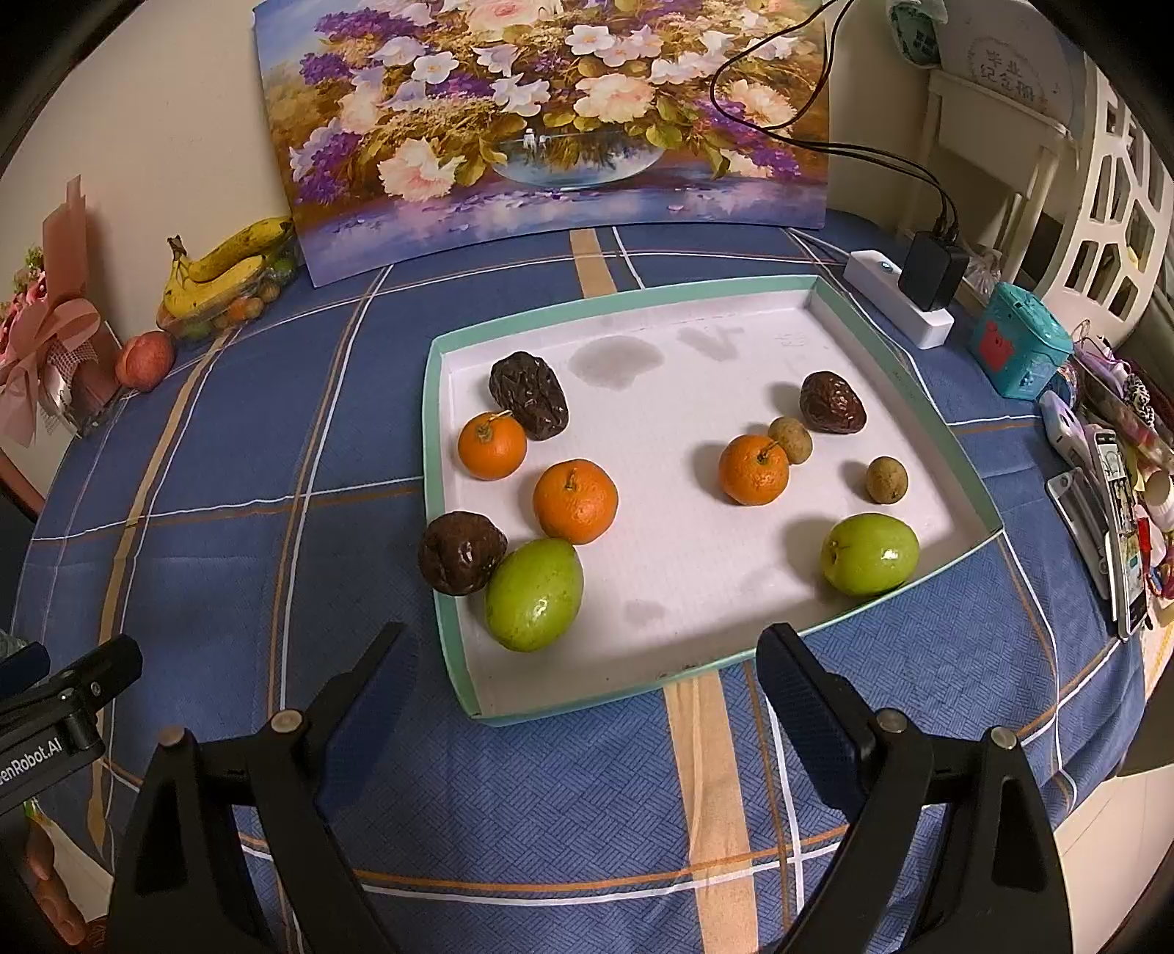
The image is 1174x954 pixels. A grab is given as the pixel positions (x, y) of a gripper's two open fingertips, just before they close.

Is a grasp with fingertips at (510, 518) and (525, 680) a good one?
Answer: Yes

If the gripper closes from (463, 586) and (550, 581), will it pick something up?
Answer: No

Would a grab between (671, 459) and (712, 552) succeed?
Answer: No

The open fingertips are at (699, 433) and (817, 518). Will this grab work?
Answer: Yes

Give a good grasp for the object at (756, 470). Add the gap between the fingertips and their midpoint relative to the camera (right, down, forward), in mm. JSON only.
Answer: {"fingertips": [[698, 462], [798, 507]], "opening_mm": 58, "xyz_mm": [84, -10, 222]}

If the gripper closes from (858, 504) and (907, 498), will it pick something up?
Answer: Yes

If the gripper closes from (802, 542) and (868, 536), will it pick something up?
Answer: No

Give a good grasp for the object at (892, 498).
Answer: [[849, 462], [908, 518]]

